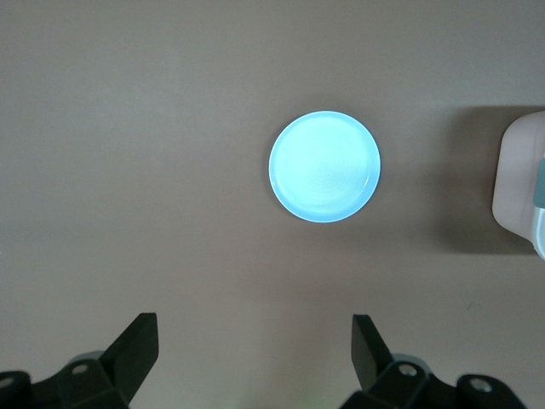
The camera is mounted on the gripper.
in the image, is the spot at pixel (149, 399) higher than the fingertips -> no
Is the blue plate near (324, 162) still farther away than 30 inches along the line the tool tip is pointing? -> no
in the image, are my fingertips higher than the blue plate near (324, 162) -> no
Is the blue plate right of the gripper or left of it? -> right
